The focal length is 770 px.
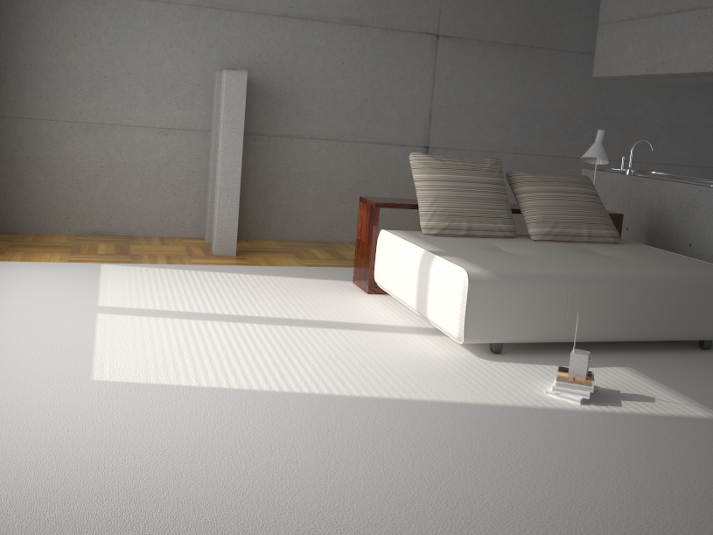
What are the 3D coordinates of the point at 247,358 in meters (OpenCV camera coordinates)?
(-0.59, 0.49, 4.26)

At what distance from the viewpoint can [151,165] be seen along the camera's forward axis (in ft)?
25.1

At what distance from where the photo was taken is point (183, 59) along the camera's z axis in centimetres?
752

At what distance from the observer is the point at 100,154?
749cm

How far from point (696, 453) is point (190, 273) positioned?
404 cm

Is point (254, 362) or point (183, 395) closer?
point (183, 395)

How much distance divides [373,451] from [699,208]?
176 inches

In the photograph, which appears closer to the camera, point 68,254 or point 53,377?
point 53,377

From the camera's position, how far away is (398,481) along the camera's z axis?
2.98 metres

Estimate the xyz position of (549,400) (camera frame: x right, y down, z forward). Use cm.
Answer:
(98, 67, 398)

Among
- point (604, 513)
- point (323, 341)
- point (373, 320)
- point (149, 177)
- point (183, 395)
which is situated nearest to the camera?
point (604, 513)

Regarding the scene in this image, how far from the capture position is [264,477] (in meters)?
2.92

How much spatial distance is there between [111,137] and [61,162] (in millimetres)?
517

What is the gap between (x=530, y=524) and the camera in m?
2.74

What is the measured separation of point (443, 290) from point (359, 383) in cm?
98

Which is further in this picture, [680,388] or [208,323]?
[208,323]

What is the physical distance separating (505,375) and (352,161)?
4377mm

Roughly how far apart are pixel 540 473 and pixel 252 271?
380 centimetres

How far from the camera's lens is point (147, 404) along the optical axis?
351 centimetres

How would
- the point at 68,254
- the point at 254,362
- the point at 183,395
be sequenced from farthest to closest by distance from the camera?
the point at 68,254
the point at 254,362
the point at 183,395

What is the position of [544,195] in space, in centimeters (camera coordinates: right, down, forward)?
(148, -57, 605)

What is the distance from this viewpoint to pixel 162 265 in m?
6.45

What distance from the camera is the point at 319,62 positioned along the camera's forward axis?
312 inches
